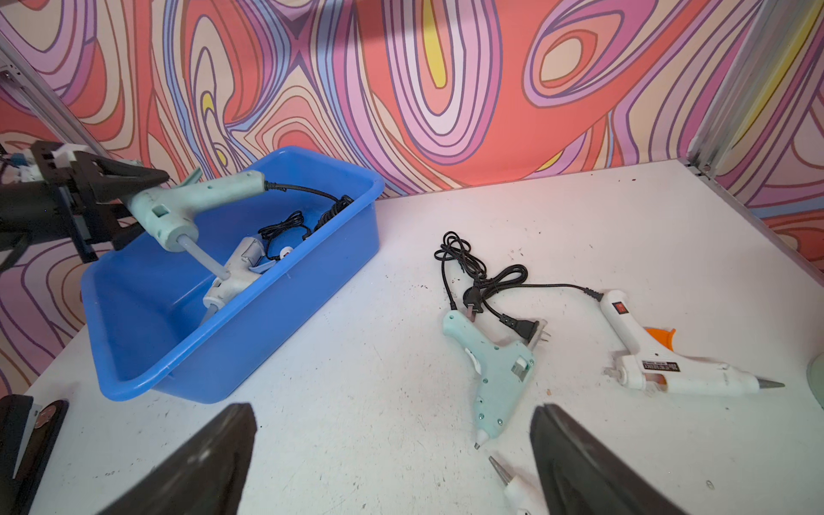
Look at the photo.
The white glue gun at pixel <653, 369> appears at a camera distance of 0.291 m.
To be level with the small mint glue gun at pixel <504, 365>, the gripper must still advance 0.176 m.
Measured sideways from the fingers, the position of the white glue gun at pixel <653, 369> is 0.257 m to the right.
